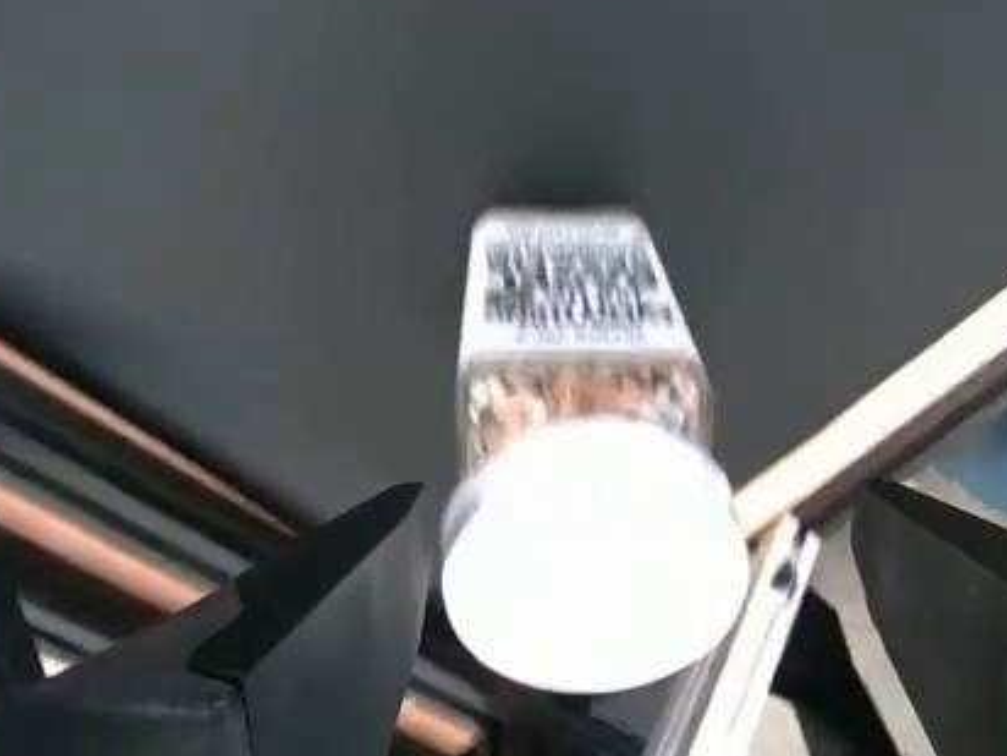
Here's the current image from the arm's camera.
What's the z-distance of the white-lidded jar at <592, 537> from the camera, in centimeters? Maybe 11.3 centimeters.
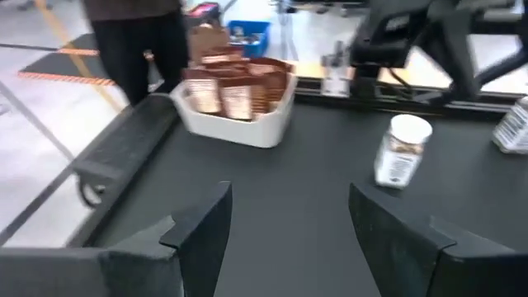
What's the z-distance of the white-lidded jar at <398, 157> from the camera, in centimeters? Maybe 35.6 centimeters.
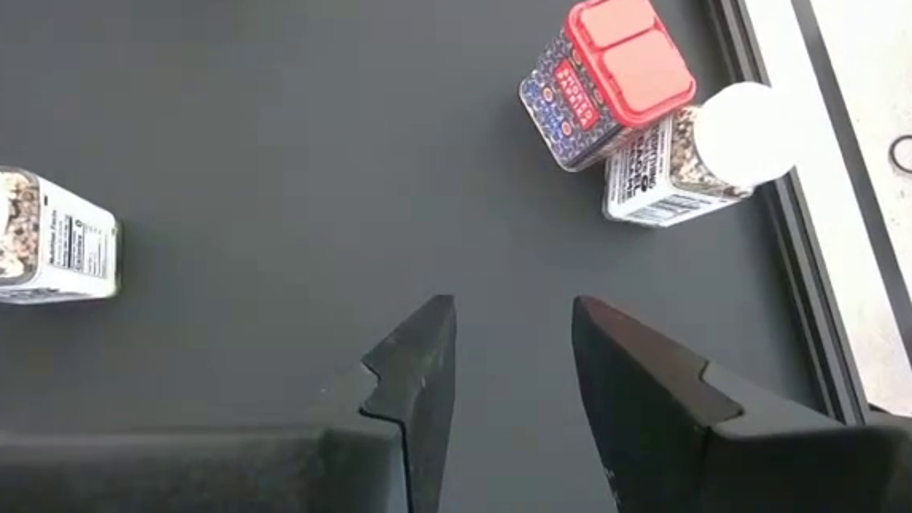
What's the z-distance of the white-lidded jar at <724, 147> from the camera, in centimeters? Maybe 22.3 centimeters.
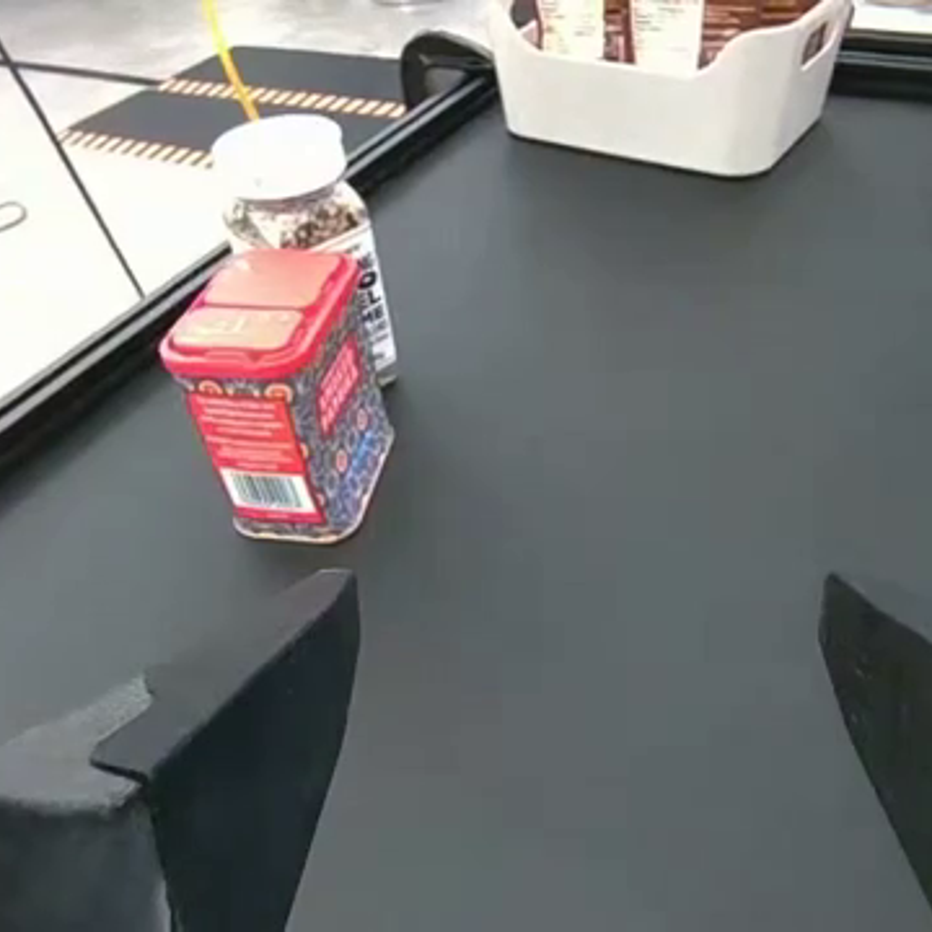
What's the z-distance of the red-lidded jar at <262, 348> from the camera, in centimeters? Maybe 24.6 centimeters.
